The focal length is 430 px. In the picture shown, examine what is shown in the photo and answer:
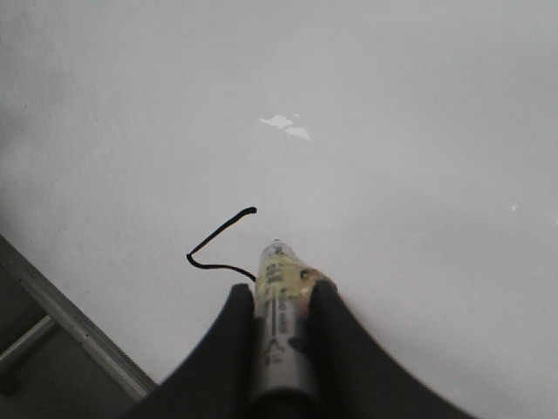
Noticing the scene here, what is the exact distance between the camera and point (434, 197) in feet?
0.547

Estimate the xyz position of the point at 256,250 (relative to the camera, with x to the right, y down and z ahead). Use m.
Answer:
(-0.013, 0.025, 0.215)

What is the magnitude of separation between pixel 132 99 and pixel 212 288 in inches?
4.88

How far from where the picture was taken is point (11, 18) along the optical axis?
33.3cm

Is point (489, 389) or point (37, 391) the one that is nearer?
point (489, 389)

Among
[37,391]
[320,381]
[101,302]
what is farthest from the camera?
[37,391]

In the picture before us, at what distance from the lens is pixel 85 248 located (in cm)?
29.4

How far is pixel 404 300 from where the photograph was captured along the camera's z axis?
175 mm

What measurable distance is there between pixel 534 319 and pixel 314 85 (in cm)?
12.6

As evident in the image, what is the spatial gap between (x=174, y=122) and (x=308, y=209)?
9.8 cm

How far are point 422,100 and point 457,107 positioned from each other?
1.3 centimetres

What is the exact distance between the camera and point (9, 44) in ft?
1.105

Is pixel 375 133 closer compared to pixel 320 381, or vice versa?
pixel 320 381

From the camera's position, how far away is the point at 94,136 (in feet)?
0.927

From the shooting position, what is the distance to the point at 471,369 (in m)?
0.163

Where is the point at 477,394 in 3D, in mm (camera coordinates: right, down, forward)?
(73, 73, 162)

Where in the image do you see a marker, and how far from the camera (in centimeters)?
[284,323], 9.4 centimeters

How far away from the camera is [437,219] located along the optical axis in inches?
6.55
